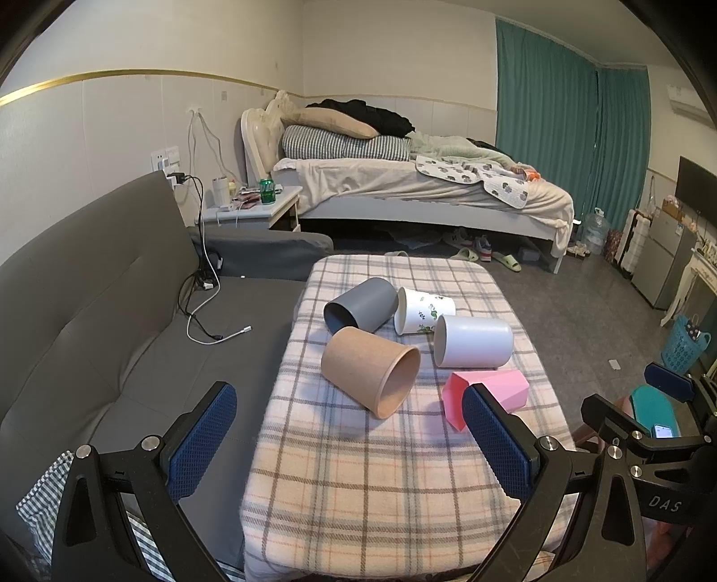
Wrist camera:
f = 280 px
[request] The pale grey cup located at <473, 341> vs the white leaf-print cup located at <424, 310>: is the first one farther from the camera?
[reply] No
[request] I want to know how far the brown paper cup located at <370, 377> is from the camera. Measure in mm. Just the number.
[reply] 265
[request] Which is farther out, the plaid blanket located at <359, 470> or the dark grey cup located at <361, 305>?
[reply] dark grey cup
